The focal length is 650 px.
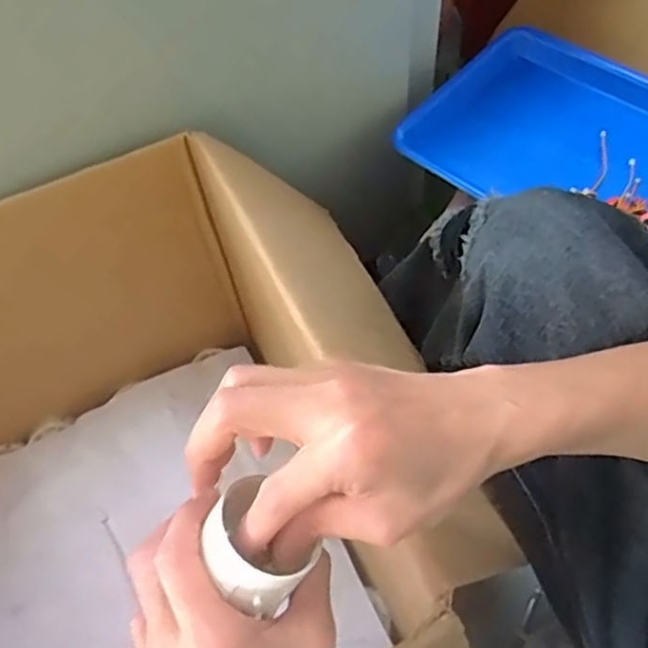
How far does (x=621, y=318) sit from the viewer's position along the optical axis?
412 millimetres

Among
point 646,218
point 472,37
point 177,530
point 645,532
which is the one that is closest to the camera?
point 177,530

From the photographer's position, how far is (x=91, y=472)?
0.749 m

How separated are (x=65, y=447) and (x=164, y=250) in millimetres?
255

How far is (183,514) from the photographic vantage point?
0.987 feet

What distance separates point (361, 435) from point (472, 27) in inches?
47.50

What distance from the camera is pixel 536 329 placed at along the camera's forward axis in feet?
1.409

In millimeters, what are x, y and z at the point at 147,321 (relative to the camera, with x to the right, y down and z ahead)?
(-234, -7, 875)

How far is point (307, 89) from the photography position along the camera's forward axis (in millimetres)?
700

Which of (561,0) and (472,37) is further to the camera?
(472,37)

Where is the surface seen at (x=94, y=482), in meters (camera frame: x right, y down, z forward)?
(-0.252, 0.171, 0.741)

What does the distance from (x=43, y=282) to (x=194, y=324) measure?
19.3cm

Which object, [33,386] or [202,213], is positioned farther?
[33,386]

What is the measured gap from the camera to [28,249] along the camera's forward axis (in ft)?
2.515

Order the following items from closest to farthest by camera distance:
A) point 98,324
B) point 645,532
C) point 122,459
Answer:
point 645,532 → point 122,459 → point 98,324

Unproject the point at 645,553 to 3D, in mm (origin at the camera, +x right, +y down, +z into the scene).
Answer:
(200, 141, 407)

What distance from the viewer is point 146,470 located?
0.738m

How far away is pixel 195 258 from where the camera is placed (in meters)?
0.824

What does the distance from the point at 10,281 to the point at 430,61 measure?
56.1 centimetres

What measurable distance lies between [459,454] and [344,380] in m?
0.060

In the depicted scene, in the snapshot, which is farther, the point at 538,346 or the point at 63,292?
the point at 63,292

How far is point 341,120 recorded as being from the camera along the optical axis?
2.414 ft

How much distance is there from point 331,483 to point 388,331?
33.1 cm
